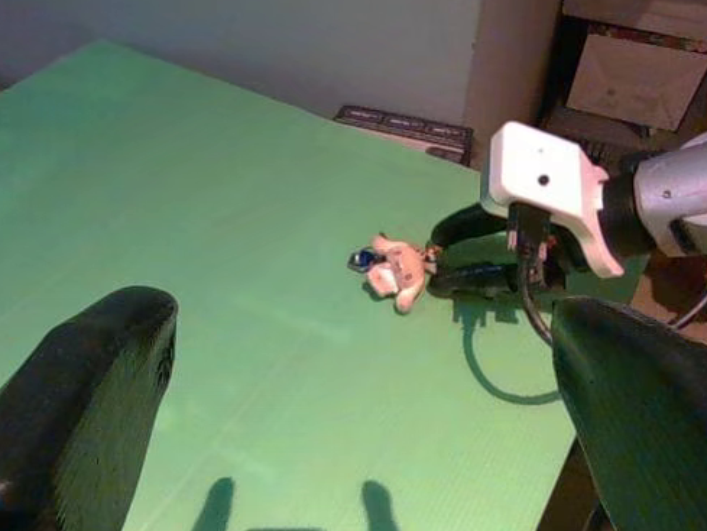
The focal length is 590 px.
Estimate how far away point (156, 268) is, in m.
0.43
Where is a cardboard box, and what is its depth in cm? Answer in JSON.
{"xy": [638, 78], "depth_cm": 88.9}
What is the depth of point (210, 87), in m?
0.58
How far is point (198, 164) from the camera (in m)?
0.50
